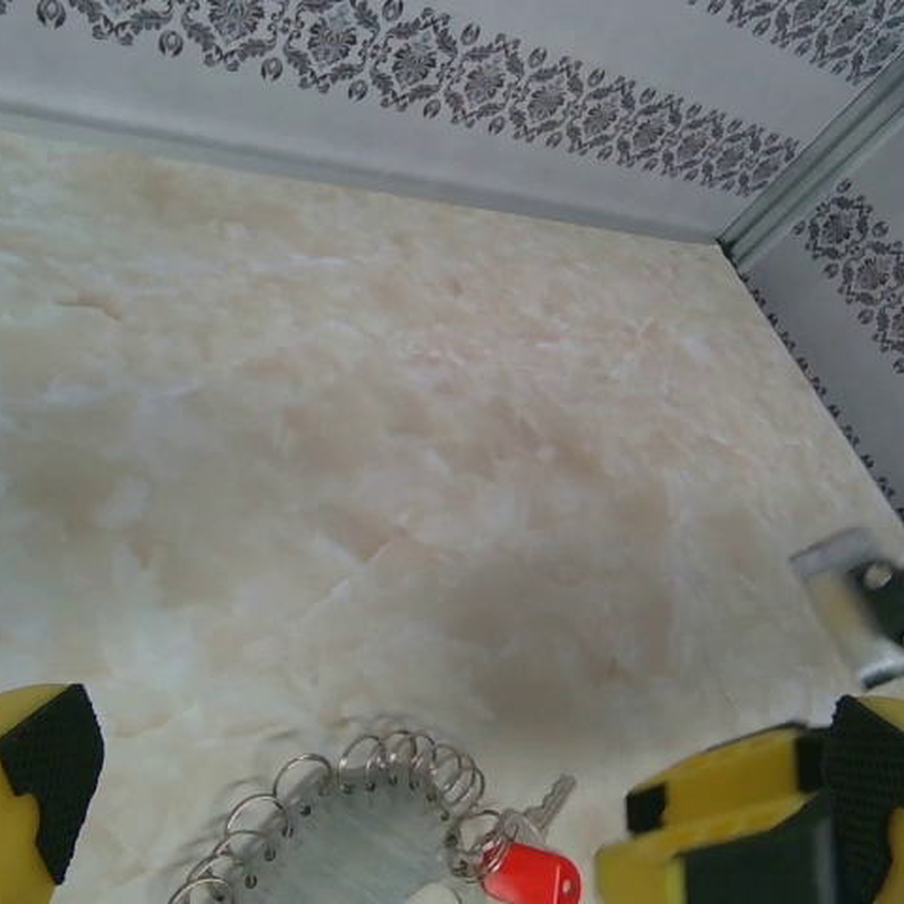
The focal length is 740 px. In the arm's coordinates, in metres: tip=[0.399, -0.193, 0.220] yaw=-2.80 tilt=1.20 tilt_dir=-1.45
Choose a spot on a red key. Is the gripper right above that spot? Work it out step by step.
Red key: at (530, 876)
Spot straight below the gripper: below the picture
Error right in the picture ≈ 0.144 m
Error up in the picture ≈ 0.025 m
Picture right, in the arm's axes = (cos(yaw), sin(yaw)) = (cos(-2.80), sin(-2.80)) = (-0.942, -0.335)
Picture up, in the arm's axes = (-sin(yaw), cos(yaw)) = (0.335, -0.942)
Move = error right · picture right + error up · picture up = 0.144 · (-0.942, -0.335) + 0.025 · (0.335, -0.942) = (-0.127, -0.072) m
Goal = tip + move = (0.399, -0.193) + (-0.127, -0.072) = (0.272, -0.265) m
Length of the move = √((-0.127)² + (-0.072)²) = 0.146 m
Lined up (within 0.02 m)? 0.146 ≥ 0.02, so no
